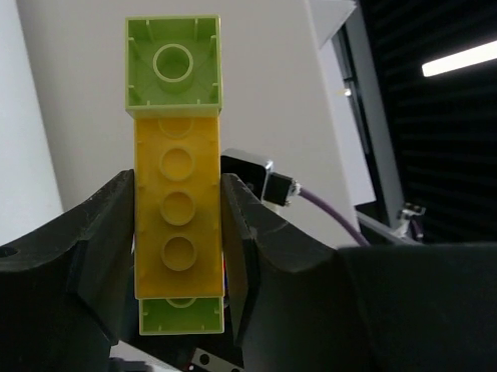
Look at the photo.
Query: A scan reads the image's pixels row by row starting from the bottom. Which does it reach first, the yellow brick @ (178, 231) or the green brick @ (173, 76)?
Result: the yellow brick
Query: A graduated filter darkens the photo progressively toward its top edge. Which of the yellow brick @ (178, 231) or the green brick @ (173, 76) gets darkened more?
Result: the green brick
